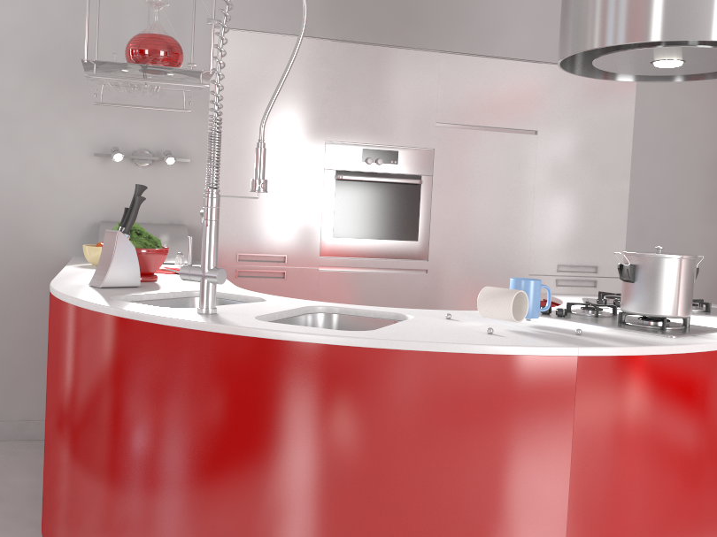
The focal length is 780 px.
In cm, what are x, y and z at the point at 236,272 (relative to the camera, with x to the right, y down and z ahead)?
(-61, 2, 392)

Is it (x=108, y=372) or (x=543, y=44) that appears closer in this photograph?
(x=108, y=372)

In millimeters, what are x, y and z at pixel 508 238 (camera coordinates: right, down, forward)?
(821, -166, 4342)

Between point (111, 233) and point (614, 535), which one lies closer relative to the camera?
point (614, 535)

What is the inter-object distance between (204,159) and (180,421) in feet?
7.24

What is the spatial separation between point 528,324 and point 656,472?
1.54 ft

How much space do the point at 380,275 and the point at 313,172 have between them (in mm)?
648

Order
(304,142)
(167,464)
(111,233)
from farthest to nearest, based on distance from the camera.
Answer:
(304,142) > (111,233) > (167,464)

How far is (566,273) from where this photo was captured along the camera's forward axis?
4467mm

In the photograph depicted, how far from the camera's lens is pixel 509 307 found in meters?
1.92

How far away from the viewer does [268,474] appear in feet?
5.79

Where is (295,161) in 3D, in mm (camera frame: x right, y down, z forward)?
(-322, -544, 3966)

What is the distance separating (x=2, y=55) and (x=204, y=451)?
8.41 ft

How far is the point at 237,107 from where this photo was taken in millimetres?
3858

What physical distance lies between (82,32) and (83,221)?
0.89 m

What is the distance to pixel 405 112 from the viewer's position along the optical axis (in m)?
4.12

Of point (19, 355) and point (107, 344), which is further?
point (19, 355)

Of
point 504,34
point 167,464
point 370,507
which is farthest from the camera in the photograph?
point 504,34

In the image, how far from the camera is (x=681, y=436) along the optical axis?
6.23 feet

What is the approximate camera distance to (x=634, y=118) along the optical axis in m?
4.51

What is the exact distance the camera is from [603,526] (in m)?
1.81

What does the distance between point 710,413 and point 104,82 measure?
96.2 inches

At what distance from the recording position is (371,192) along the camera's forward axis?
4.10 m
